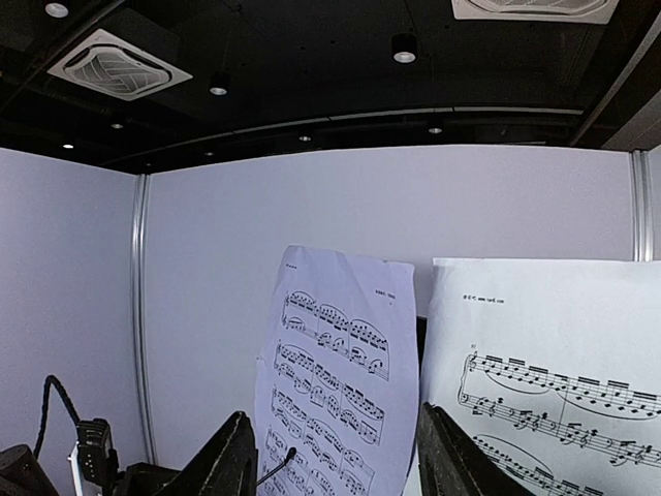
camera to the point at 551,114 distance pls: about 263 cm
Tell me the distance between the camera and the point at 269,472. about 30 cm
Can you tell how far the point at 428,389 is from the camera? about 17 cm
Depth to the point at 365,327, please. about 21 cm
